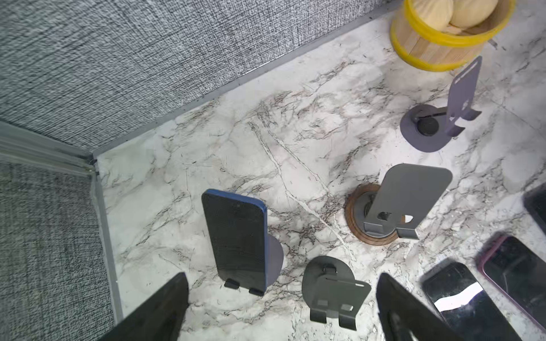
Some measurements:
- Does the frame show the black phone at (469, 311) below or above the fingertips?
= Below
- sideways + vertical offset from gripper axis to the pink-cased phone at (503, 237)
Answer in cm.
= 33.5 right, then 11.9 down
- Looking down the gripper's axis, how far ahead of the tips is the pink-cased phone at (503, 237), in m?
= 0.151
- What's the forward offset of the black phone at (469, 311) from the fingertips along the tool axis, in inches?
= 3.8
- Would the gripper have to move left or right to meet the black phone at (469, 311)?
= right
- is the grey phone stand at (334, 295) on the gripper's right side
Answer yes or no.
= Yes
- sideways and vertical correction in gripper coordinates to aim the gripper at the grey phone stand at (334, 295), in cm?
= 6.4 right, then 12.9 down
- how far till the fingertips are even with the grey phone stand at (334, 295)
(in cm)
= 7.5
